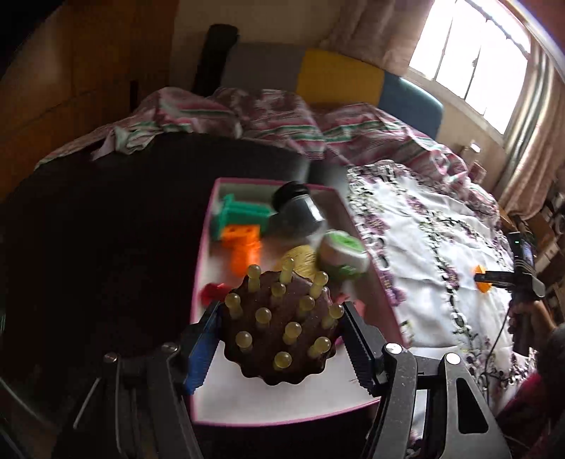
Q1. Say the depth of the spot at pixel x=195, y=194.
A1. I'd say 12.6 in.

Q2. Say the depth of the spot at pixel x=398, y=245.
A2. I'd say 12.8 in.

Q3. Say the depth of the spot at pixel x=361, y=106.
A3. I'd say 27.3 in.

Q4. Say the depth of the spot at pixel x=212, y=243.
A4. I'd say 9.8 in.

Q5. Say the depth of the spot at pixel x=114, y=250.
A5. I'd say 8.7 in.

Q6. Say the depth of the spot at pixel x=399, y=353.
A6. I'd say 2.6 in.

